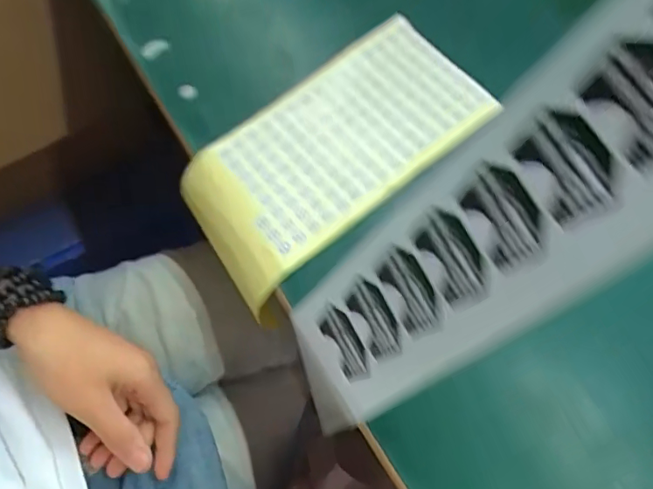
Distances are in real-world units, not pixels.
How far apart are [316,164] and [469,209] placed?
0.16m

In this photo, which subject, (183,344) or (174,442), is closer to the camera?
(174,442)

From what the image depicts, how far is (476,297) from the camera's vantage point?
0.656 ft

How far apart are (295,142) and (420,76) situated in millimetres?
105

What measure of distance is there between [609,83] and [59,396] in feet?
1.16

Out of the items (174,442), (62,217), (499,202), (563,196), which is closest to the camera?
(563,196)

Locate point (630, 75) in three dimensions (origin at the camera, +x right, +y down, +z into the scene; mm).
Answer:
(91, -51, 151)

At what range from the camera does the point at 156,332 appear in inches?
17.18

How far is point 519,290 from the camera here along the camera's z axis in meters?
0.19

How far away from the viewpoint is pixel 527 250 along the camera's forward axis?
0.596 ft

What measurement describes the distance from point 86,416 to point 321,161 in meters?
0.23

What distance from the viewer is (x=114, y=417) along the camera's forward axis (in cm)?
34.8

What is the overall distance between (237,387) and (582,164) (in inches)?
14.39

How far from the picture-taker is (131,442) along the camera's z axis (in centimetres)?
35.2

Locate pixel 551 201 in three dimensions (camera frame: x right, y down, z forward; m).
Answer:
(0.077, -0.015, 0.173)

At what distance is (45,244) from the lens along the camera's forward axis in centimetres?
82.9

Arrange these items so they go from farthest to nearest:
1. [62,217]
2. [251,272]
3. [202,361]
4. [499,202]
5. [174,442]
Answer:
[62,217] → [202,361] → [174,442] → [251,272] → [499,202]

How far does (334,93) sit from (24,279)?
0.811 ft

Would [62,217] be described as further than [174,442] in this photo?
Yes

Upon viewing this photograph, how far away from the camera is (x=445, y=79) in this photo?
13.61 inches

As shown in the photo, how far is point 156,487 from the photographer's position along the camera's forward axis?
1.301 ft

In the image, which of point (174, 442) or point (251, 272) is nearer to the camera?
point (251, 272)

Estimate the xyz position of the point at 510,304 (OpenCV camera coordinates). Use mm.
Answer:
(70, 23, 193)
